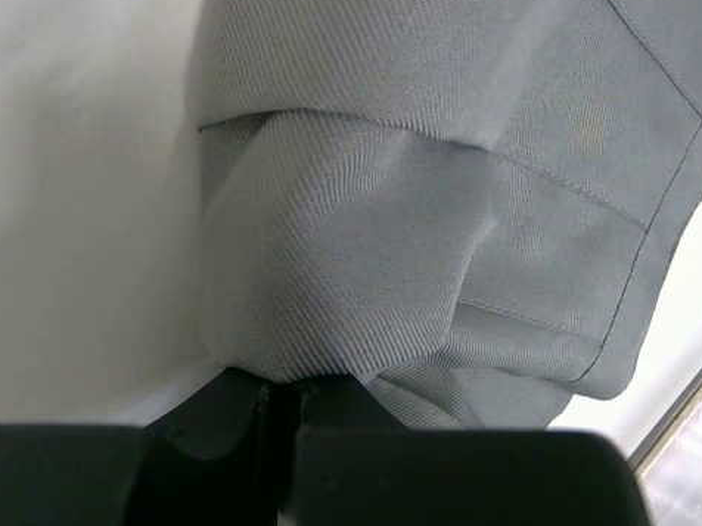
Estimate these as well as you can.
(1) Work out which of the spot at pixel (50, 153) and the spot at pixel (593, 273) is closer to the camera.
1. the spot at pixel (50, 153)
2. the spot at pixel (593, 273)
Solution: 1
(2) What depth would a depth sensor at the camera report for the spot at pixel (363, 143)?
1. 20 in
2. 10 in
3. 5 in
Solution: 3
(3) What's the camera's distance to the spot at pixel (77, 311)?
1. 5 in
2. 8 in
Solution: 1
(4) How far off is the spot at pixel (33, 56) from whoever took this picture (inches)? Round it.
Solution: 4 in
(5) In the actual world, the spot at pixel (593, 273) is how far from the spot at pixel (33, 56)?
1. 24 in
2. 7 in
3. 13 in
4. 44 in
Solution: 2
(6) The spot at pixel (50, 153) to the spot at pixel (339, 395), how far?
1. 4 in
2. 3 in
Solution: 2
